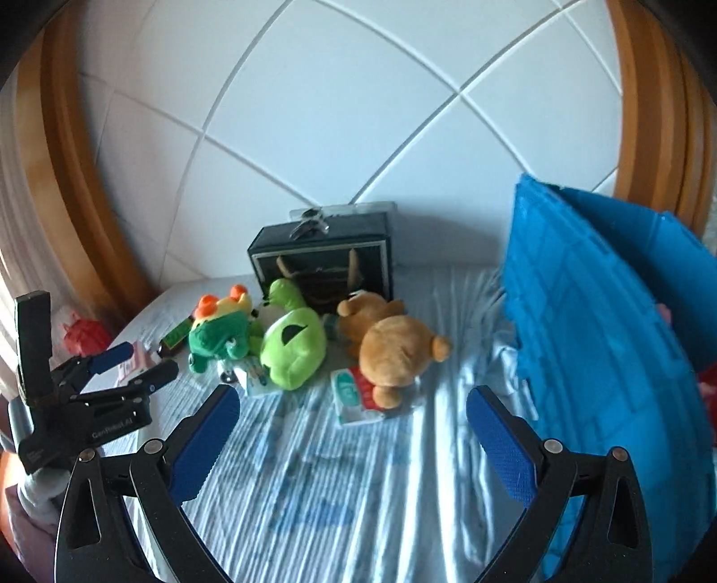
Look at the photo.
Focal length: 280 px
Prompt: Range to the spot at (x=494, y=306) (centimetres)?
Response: 50.2 centimetres.

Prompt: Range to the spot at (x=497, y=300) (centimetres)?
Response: 51.9 centimetres.

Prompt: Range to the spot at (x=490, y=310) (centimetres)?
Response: 49.5 centimetres.

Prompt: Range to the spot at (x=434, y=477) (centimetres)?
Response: 30.1 centimetres.

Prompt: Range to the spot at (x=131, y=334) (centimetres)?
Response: 63.1 centimetres.

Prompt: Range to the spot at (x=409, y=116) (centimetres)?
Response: 45.5 centimetres.

